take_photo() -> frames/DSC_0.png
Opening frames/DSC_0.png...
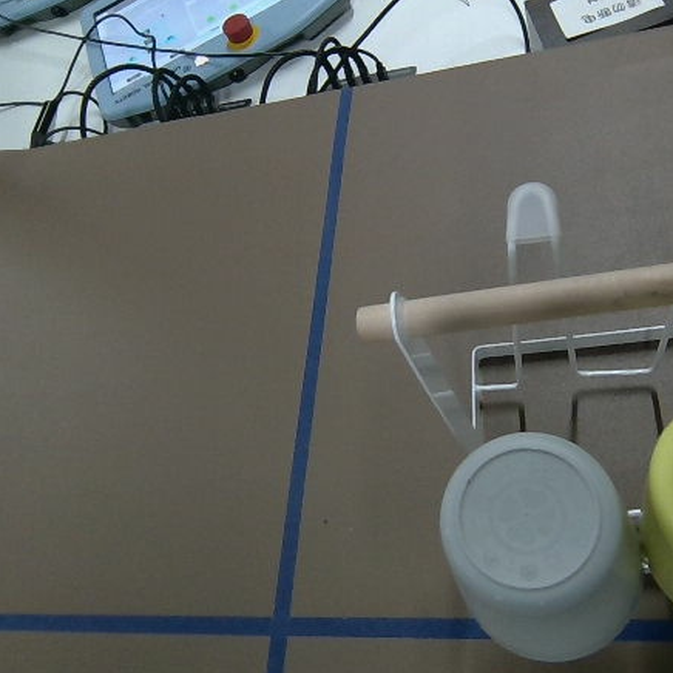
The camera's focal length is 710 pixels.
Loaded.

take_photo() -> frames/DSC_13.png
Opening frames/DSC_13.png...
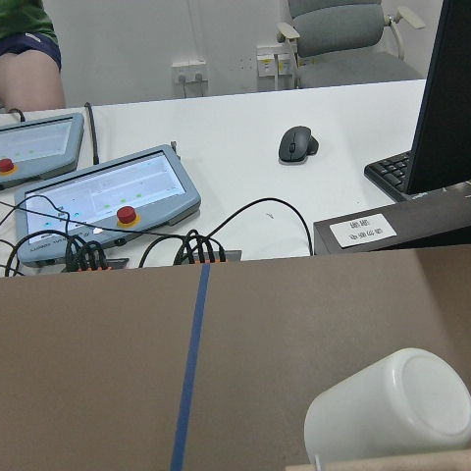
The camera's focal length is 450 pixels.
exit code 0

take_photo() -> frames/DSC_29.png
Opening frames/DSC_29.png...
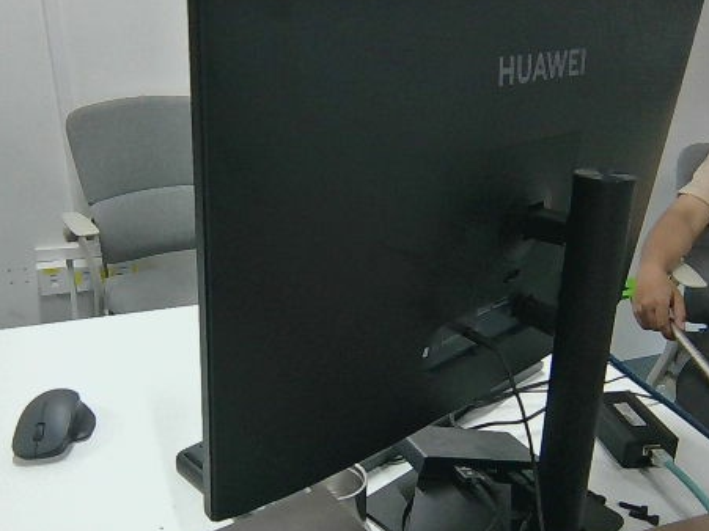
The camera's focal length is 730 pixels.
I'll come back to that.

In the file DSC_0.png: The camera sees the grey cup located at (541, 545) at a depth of 21.6 cm.
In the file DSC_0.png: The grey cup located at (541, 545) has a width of 5.6 cm.
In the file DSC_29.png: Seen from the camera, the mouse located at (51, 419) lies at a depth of 75.4 cm.
